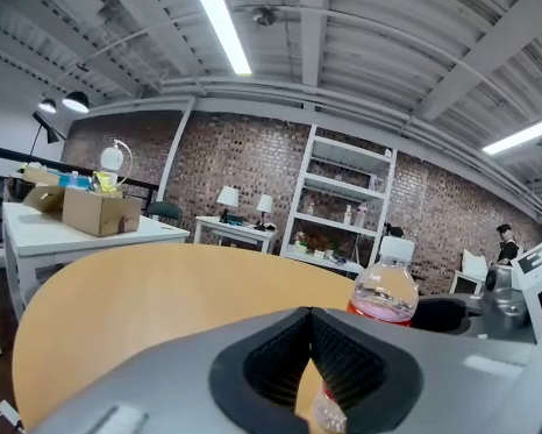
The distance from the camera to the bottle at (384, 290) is 0.12 m.
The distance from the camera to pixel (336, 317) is 0.08 m.
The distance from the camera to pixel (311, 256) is 1.77 m.
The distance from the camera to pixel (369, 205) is 2.17 m.
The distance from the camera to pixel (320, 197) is 2.32 m.
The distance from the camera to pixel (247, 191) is 2.52 m.
